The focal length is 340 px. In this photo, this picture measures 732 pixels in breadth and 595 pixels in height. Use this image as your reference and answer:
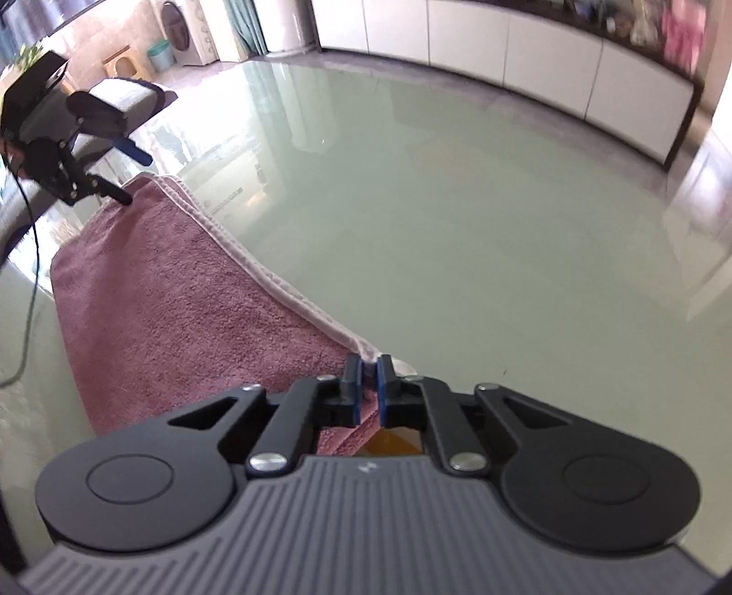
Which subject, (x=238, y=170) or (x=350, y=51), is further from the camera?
(x=350, y=51)

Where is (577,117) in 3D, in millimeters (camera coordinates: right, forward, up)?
(881, 1115, 730)

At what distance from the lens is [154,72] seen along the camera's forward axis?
2.331 m

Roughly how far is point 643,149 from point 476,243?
1.296 meters

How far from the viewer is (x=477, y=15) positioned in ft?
3.294

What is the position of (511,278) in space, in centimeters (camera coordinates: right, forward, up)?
(9.6, 21.9, 0.8)

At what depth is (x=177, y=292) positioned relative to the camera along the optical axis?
0.205 metres

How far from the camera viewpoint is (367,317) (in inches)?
8.51

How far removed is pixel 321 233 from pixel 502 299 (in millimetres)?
140

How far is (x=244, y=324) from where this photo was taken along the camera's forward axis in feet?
0.614

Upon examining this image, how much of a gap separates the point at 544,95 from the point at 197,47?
2523mm

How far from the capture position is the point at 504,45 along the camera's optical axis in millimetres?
1036

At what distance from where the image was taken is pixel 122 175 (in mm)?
372

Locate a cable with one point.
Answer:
[34,286]

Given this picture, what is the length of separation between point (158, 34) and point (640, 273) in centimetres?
380.5

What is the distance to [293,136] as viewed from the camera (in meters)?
0.338

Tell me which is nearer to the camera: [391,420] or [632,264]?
[391,420]

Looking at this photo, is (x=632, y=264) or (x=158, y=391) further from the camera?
(x=632, y=264)
